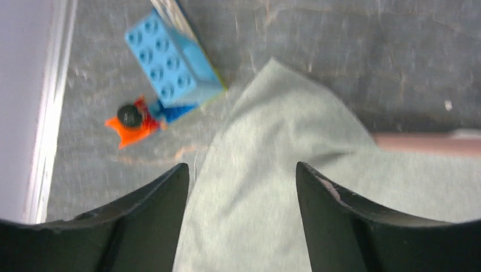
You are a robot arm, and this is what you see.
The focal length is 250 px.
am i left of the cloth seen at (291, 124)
Yes.
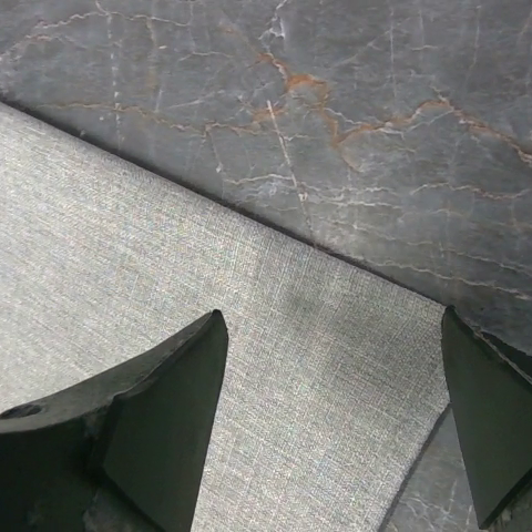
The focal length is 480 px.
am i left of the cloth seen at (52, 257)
No.
